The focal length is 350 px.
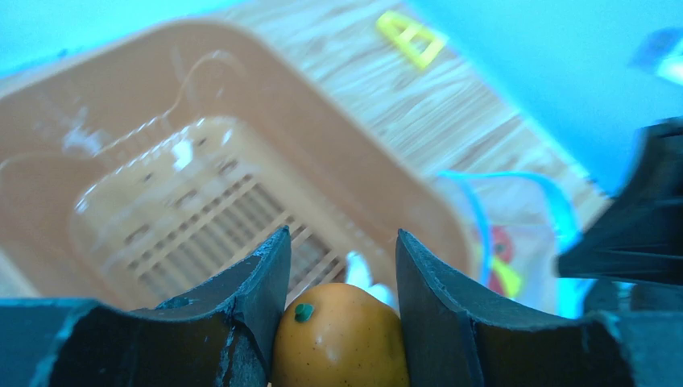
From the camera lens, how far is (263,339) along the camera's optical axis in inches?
3.68

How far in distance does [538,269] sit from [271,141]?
427 mm

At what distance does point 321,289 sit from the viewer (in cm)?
11.7

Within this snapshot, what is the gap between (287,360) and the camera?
0.101 metres

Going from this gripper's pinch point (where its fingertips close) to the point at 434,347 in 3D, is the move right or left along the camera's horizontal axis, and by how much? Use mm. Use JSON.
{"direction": "right", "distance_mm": 23}

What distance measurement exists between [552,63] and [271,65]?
53.5 centimetres

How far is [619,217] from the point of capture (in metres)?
0.237

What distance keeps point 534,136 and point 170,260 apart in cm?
61.5

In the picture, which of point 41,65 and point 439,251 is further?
point 41,65

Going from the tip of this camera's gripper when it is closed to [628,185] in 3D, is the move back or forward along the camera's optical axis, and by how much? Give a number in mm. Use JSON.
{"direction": "forward", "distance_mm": 93}

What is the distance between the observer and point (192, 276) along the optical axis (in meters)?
0.381

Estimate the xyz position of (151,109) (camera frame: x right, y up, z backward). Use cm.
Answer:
(-22.1, 9.9, -39.0)

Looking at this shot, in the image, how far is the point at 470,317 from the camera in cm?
6.4

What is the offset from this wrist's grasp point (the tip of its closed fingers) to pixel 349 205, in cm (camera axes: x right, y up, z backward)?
(0.4, 0.7, -27.5)

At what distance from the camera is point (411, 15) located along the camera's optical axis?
0.688 meters

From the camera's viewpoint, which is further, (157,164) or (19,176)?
(157,164)

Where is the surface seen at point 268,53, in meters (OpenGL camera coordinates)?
(-0.081, 0.145, -0.353)

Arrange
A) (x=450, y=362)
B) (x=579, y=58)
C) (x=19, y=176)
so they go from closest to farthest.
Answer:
(x=450, y=362) < (x=19, y=176) < (x=579, y=58)

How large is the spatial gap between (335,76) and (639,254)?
1.538 feet

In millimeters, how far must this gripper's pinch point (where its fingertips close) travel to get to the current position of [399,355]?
54

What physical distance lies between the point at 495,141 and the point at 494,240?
18.7cm

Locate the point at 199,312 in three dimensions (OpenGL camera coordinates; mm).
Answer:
(-28, -22, -66)

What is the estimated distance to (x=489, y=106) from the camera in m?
0.632

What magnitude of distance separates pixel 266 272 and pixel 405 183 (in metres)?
0.253

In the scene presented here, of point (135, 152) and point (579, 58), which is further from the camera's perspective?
point (579, 58)

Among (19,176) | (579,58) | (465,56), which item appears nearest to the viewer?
(19,176)

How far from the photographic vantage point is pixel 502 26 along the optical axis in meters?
0.656
